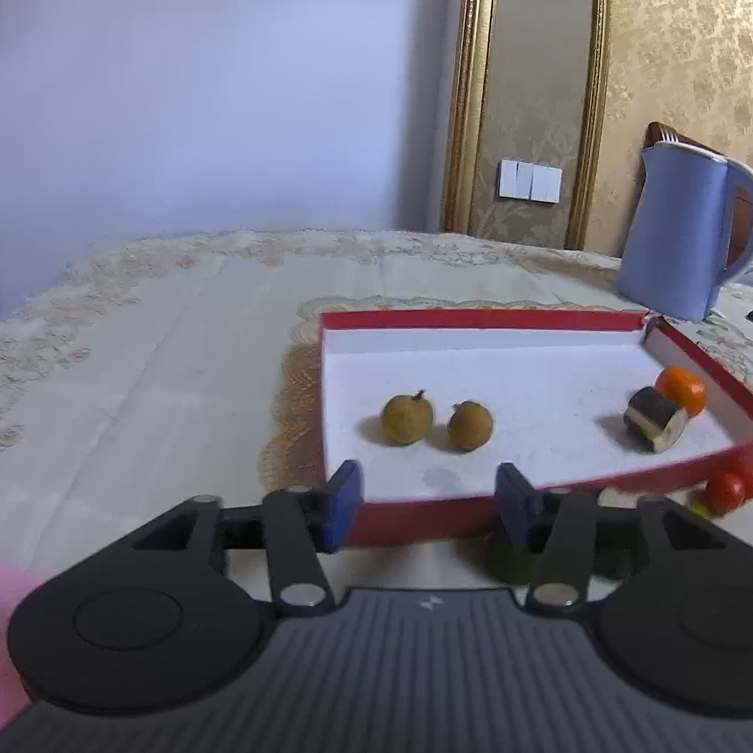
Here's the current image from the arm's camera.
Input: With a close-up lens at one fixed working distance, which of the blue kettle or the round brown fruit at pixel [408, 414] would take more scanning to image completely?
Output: the blue kettle
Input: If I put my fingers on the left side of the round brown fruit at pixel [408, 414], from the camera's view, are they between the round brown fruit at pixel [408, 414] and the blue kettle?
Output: no
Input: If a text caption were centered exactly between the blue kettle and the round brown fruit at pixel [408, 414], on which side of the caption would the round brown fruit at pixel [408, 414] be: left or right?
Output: left
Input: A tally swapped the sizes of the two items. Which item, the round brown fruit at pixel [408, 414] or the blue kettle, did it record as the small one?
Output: the blue kettle
